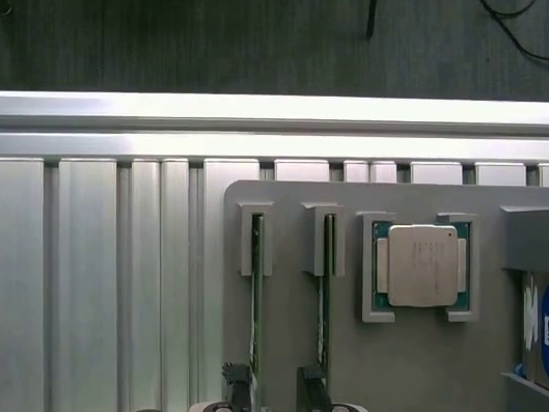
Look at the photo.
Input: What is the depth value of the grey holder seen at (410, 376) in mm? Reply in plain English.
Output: About 227 mm.
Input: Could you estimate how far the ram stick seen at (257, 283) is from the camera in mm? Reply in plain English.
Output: Somewhere near 199 mm.
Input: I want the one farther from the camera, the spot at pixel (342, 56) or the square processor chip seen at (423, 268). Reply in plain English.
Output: The spot at pixel (342, 56) is further away.
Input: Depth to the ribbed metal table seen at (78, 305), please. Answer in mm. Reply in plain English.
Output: Close to 217 mm.
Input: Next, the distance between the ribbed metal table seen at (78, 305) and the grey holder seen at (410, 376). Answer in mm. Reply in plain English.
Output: The distance is about 189 mm.
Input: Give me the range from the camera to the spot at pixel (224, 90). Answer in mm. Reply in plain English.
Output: Somewhere near 1088 mm.
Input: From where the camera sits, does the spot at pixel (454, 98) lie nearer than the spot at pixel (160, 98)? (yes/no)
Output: no
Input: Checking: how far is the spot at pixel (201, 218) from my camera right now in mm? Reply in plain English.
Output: The depth is 229 mm.
